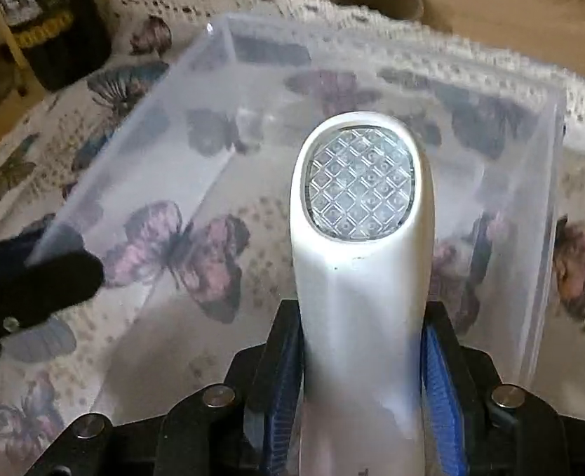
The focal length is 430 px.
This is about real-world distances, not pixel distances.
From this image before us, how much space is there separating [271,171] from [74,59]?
0.20 metres

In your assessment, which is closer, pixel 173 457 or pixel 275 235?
pixel 173 457

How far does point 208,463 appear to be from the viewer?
0.218 ft

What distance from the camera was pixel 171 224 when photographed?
0.21m

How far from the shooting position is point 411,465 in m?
0.10

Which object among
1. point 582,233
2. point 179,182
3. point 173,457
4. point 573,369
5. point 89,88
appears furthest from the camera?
point 89,88

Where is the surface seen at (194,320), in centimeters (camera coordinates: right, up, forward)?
(-4.4, -3.7, 18.8)

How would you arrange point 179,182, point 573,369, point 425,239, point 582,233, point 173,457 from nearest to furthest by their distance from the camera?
point 173,457, point 425,239, point 573,369, point 582,233, point 179,182

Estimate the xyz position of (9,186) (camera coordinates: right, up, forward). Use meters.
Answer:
(-0.192, 0.030, 0.244)

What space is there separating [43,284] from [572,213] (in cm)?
23.5

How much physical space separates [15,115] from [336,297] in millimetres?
332

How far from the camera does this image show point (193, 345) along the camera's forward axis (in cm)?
18.2

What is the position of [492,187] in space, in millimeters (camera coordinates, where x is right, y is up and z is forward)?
(101, 25, 202)

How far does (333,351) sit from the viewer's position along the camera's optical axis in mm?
102

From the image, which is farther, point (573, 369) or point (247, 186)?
point (247, 186)

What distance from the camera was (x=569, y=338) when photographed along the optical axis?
162 millimetres

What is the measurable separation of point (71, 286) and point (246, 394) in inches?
2.97

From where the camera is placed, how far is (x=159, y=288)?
197 millimetres

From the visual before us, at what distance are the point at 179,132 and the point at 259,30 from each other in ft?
0.28

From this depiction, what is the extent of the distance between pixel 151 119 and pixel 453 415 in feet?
0.48

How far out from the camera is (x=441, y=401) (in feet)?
0.28

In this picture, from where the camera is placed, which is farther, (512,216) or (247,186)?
(247,186)

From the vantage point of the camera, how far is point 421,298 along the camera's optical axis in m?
0.10
